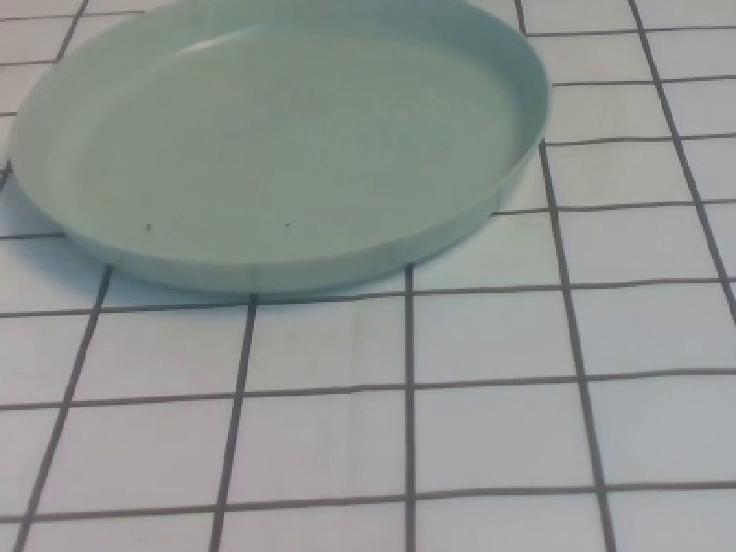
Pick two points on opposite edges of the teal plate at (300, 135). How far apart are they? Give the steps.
Actual span: about 19.0 cm
Edges: (11, 160), (545, 116)
Span in pixels = sqrt((545 - 11)^2 + (160 - 116)^2) = 536 px
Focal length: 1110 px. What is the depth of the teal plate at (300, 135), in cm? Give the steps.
Depth = focal length * actual span / span in pixels = 1110 * 19.0 / 536 = 39.3 cm
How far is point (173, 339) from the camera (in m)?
0.348
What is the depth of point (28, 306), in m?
0.361
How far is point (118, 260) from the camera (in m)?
0.360
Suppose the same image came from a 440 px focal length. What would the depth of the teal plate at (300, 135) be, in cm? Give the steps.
Depth = focal length * actual span / span in pixels = 440 * 19.0 / 536 = 15.6 cm
